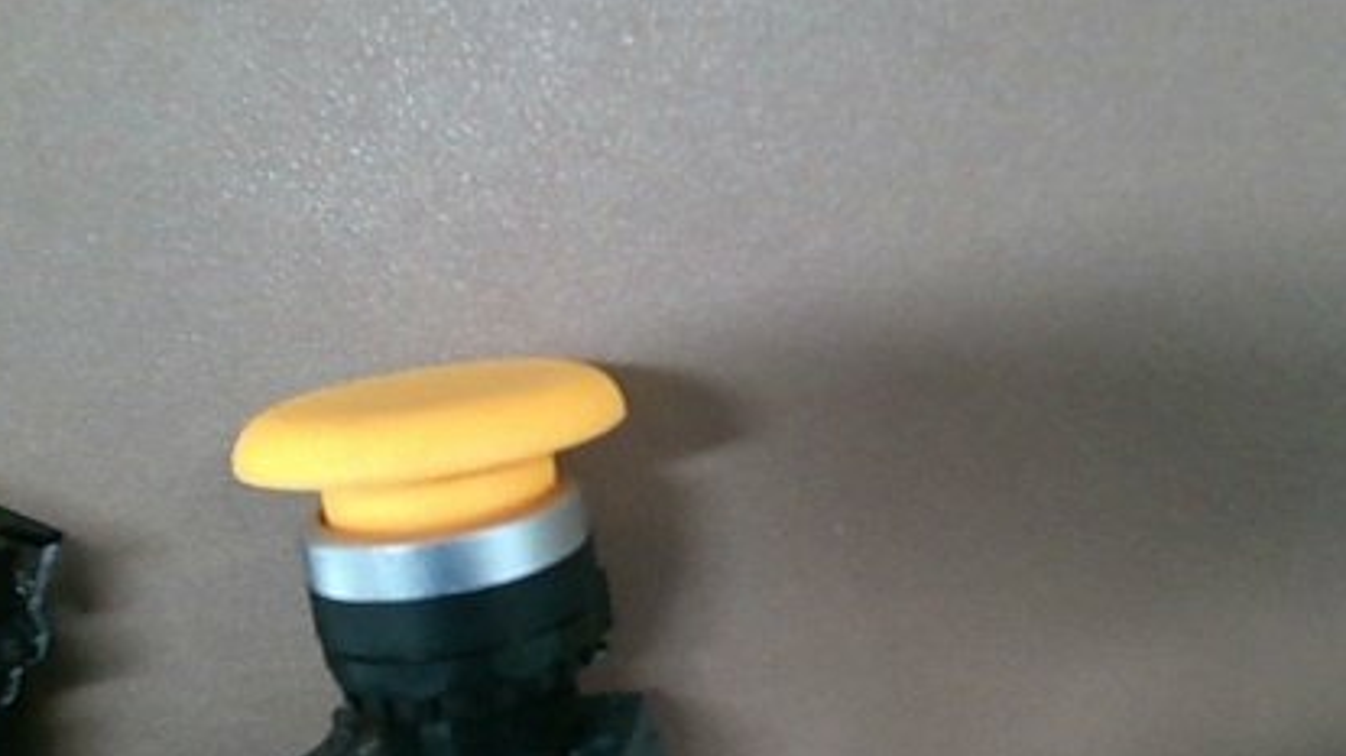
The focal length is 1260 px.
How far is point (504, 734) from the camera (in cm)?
12.5
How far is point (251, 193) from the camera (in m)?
0.15
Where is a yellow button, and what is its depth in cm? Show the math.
Position in the image: (420, 455)
Edges: (253, 484), (620, 417)
Size in the image = √((620 − 253)² + (484 − 417)²) = 373 px
Actual size ≈ 3.6 cm
Distance = focal length × actual size ÷ size in the image = 1260 × 3.6 ÷ 373 = 12.2 cm
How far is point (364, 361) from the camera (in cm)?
14.8
